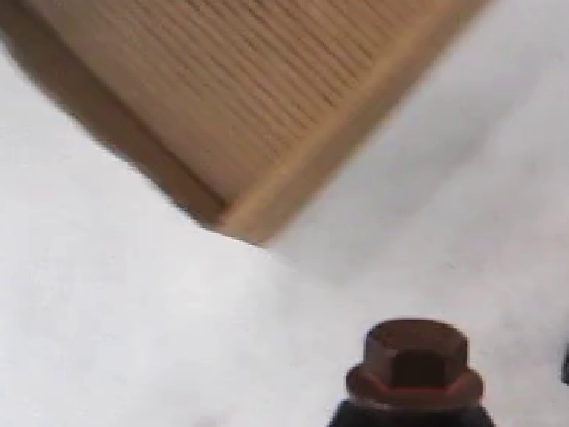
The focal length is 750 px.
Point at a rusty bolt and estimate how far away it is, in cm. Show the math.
Location: (415, 371)
Opposite edges: (358, 365), (467, 365)
Apparent size = 467 - 358 = 109 px
True size ≈ 1.6 cm
Depth = focal length · true size / apparent size = 750 · 1.6 / 109 = 11.0 cm
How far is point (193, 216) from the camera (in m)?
0.228
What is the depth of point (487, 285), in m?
0.254
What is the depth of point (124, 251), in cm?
26.4
